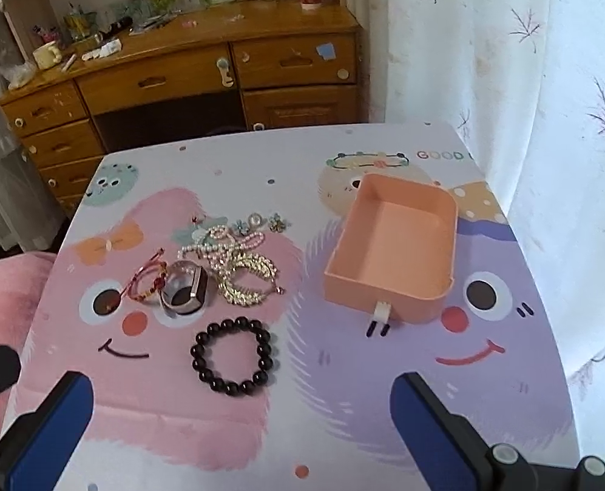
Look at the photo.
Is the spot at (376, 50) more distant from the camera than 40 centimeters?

yes

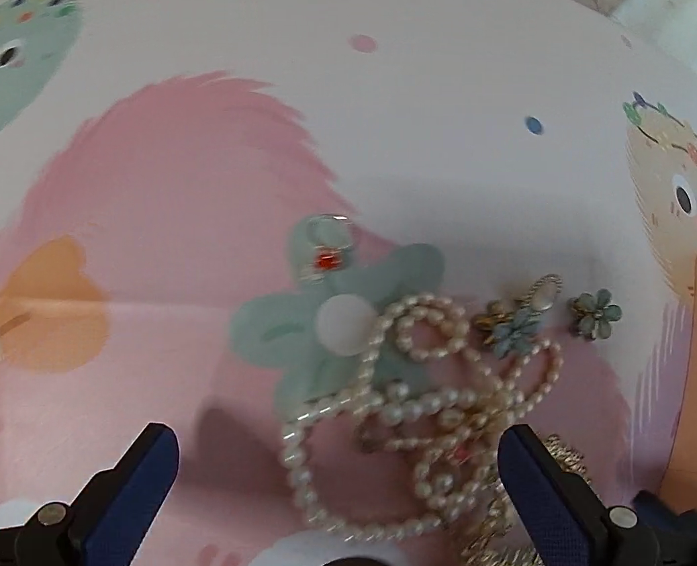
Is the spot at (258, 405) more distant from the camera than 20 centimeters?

no

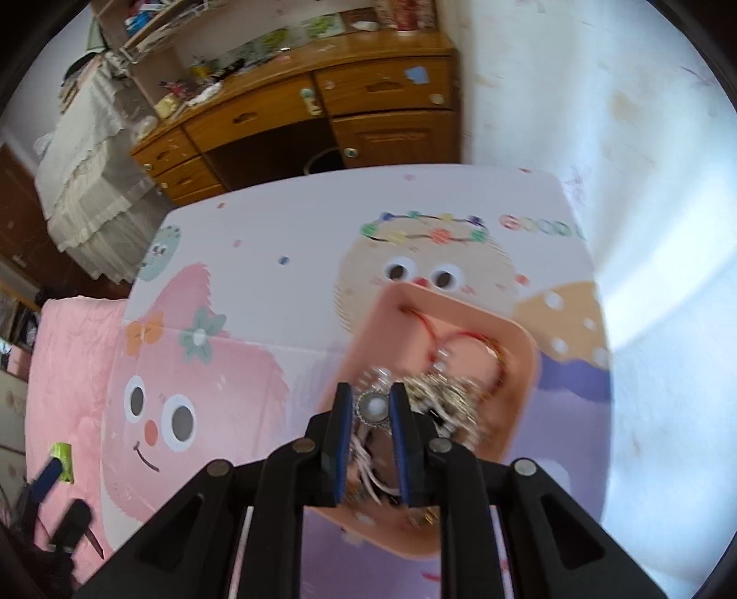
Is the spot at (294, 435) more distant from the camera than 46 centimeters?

no

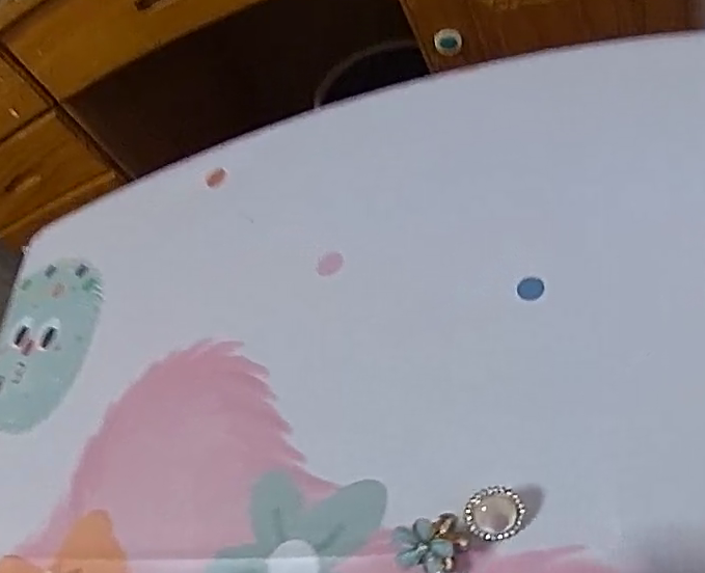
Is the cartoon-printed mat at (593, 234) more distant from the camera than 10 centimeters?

yes

